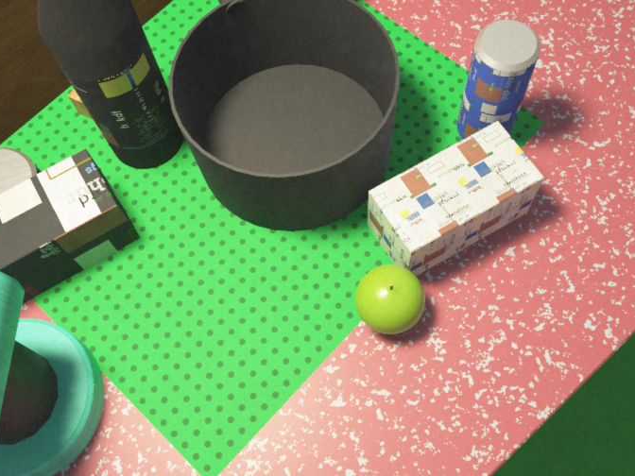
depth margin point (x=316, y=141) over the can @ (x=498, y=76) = 4.8 inches.
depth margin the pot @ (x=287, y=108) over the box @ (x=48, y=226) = 4.6 inches.
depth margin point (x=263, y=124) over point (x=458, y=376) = 4.2 inches.
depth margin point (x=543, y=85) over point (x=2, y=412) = 8.3 inches.
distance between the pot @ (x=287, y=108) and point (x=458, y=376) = 12.5 inches.
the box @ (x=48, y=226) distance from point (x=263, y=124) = 9.2 inches.
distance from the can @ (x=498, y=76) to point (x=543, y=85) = 6.4 inches.
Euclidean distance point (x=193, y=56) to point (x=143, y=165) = 4.9 inches.
